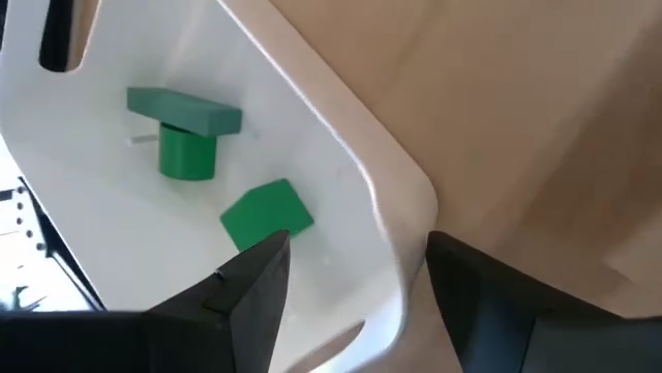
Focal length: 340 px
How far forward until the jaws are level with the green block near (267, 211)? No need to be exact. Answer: 7 cm
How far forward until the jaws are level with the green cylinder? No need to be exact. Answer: 10 cm
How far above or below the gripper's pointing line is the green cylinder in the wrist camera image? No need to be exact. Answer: Up: 1 cm
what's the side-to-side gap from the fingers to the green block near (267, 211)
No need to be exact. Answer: Left: 5 cm
